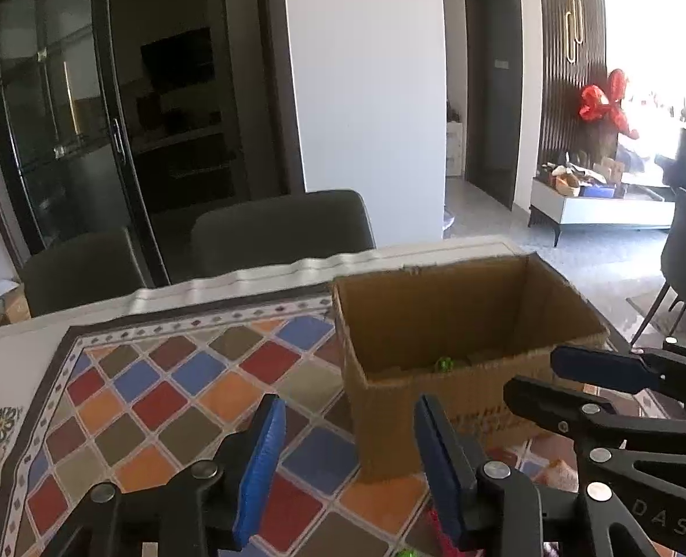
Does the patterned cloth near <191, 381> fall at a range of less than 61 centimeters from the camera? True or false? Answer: true
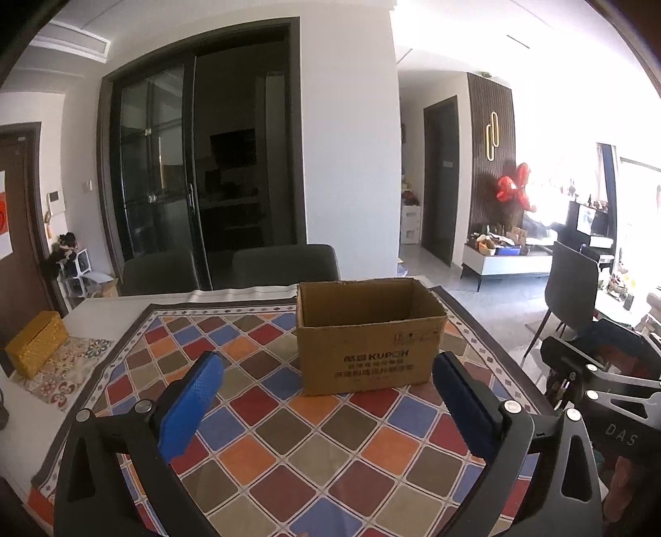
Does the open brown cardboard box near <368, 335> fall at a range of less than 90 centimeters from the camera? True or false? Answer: true
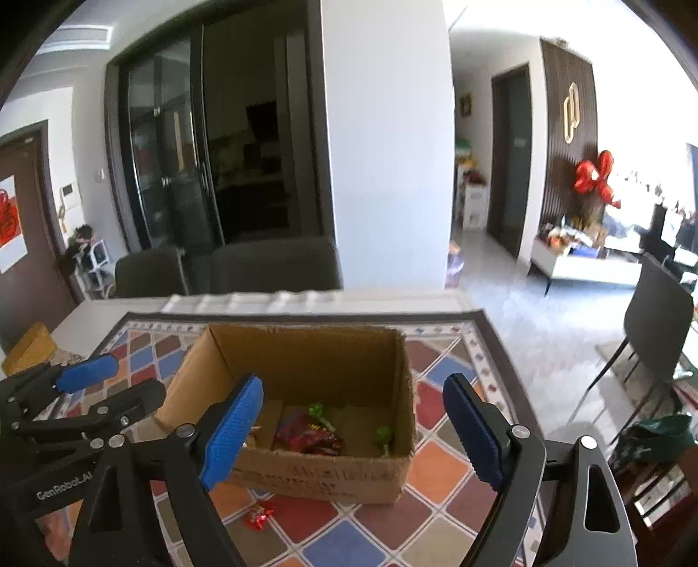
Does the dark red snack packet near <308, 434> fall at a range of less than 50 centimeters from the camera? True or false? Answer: true
